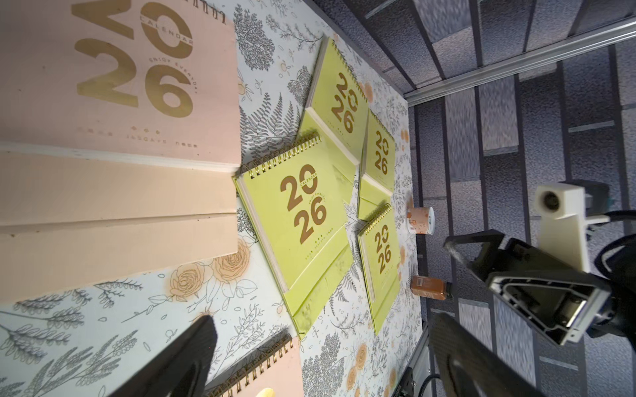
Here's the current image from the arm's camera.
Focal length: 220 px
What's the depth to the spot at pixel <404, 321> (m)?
0.597 m.
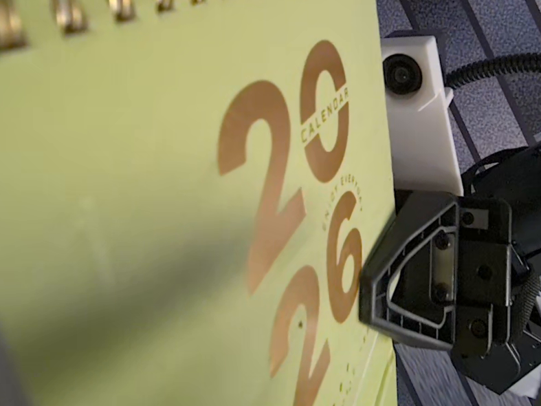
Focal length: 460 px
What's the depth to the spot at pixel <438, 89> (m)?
0.208 m.
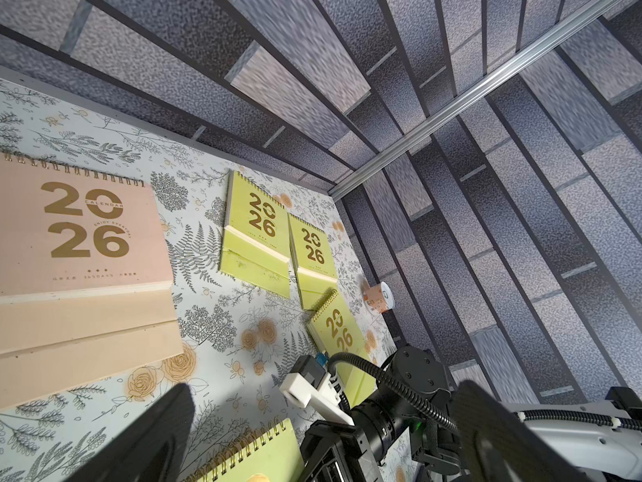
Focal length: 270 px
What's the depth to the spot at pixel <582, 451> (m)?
0.310 m.
